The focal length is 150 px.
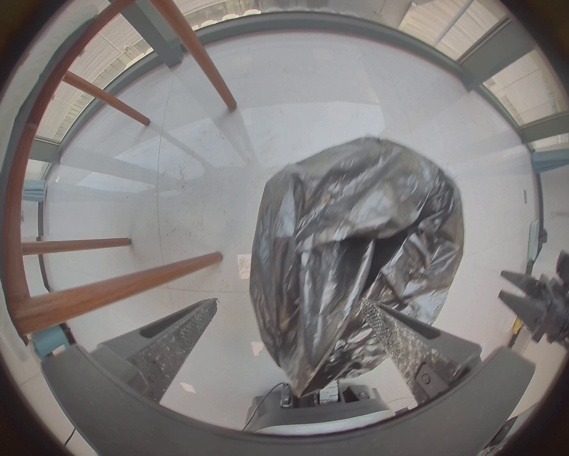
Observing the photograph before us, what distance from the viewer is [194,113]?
343 millimetres

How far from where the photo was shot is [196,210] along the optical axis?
37.8 centimetres

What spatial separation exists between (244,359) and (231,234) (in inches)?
16.06

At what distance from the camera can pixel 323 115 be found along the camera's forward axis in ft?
1.116

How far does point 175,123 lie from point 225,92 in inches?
8.08

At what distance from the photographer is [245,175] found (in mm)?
361

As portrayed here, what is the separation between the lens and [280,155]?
0.353m

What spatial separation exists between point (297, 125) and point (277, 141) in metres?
0.067

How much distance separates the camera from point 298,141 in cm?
34.9

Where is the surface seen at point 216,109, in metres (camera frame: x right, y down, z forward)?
(-0.189, -0.332, 0.342)

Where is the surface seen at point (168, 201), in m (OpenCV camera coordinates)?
(-0.336, -0.077, 0.377)

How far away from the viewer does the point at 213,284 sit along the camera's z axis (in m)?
0.388

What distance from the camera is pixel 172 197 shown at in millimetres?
375

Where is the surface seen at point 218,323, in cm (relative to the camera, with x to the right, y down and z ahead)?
(-19.6, 28.3, 39.2)

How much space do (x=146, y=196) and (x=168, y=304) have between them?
351 millimetres

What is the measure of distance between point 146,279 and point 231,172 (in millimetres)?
296

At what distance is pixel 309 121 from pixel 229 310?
0.553 m

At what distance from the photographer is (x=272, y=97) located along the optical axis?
0.338 metres
